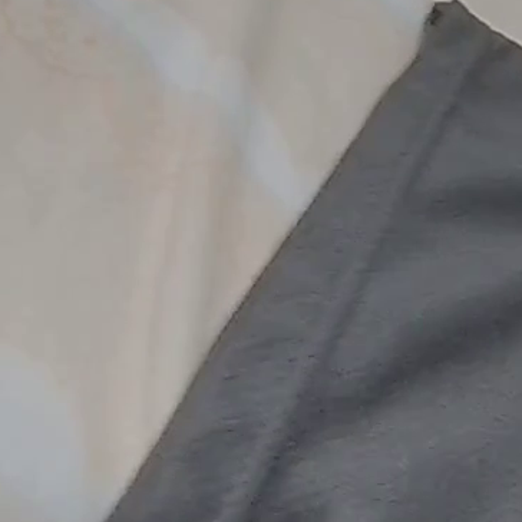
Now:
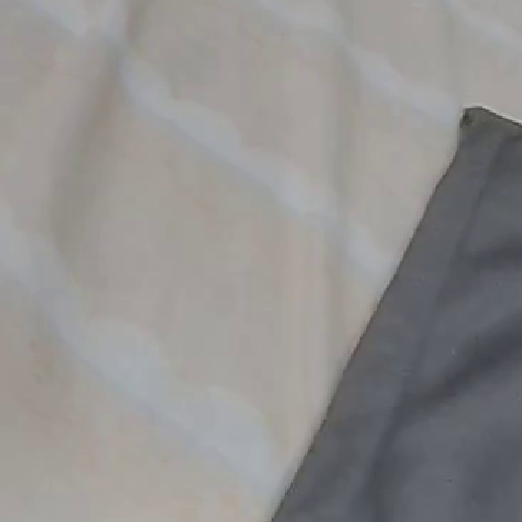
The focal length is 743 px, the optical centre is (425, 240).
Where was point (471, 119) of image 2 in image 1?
[442, 16]
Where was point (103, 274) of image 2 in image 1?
out of view
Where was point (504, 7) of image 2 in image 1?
out of view
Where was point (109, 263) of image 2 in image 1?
out of view
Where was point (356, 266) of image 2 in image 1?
[257, 183]
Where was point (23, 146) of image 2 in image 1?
out of view
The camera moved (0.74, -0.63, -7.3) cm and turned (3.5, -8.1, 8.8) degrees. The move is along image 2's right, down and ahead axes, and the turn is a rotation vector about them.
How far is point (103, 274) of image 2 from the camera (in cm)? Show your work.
Same point in image 1: out of view, so can't triangulate
Depth ≈ 18.4 cm
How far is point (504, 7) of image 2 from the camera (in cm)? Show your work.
Same point in image 1: out of view, so can't triangulate
Depth ≈ 34.9 cm
